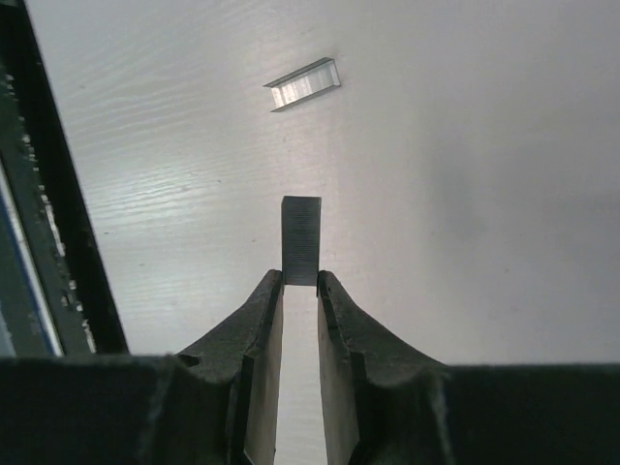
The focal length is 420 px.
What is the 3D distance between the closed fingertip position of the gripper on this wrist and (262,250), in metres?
0.08

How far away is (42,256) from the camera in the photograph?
1.058 feet

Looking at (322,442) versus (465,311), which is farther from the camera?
(322,442)

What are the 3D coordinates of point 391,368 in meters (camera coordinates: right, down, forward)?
(0.013, 0.022, 0.068)

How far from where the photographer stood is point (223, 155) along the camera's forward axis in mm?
222

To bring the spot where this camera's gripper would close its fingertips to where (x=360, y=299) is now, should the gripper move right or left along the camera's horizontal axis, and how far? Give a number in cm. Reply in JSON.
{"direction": "right", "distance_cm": 2.9}

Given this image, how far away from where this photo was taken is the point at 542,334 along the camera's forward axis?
0.558 ft

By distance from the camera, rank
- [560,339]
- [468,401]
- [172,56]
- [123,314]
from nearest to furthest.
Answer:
[468,401] < [560,339] < [172,56] < [123,314]

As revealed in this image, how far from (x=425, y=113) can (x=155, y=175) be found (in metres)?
0.16

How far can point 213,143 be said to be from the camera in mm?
223

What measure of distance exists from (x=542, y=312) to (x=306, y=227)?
0.345 ft

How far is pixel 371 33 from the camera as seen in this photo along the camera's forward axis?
0.17 meters

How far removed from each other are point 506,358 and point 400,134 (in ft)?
0.35

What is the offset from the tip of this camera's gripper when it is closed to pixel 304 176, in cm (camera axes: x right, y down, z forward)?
(0.1, -4.4, 5.3)

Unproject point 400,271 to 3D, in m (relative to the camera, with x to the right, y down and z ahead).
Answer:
(0.041, 0.018, 0.192)

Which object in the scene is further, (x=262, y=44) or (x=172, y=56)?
(x=172, y=56)

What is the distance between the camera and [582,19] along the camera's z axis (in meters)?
0.14

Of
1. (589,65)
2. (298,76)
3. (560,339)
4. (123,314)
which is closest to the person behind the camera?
(589,65)

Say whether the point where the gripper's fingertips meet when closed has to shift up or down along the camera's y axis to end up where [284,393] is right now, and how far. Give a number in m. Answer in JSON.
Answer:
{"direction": "down", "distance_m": 0.077}

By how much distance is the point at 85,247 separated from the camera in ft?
1.02

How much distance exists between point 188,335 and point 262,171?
0.13 m

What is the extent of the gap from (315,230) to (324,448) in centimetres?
16.2

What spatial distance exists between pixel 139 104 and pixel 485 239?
201mm

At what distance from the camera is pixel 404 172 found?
0.18 m

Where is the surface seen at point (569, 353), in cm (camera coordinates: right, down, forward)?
(10.4, 4.8, 16.7)

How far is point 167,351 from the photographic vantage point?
0.28 m

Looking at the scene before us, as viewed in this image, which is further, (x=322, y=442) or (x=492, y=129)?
(x=322, y=442)
